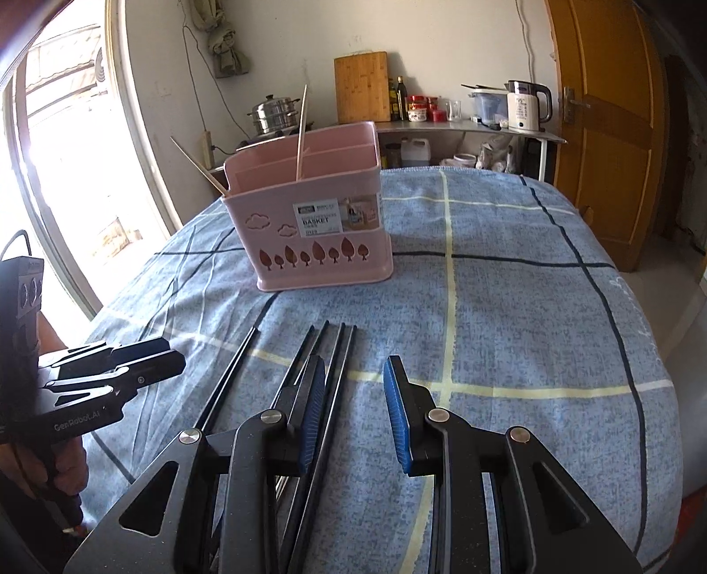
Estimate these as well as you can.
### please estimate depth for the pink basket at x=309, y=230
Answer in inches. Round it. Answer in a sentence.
The camera is 9 inches from the pink basket at x=309, y=230.

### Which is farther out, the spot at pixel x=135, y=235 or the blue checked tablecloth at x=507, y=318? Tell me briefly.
Probably the spot at pixel x=135, y=235.

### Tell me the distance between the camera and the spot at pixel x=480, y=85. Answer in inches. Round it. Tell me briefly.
Around 35 inches.

